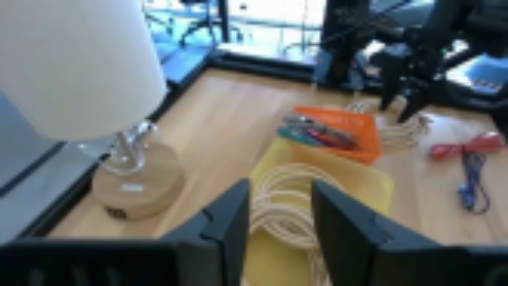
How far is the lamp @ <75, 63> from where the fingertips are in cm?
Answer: 22.4
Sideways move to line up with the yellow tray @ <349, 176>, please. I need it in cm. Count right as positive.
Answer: 13.3
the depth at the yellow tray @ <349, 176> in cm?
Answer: 39.6
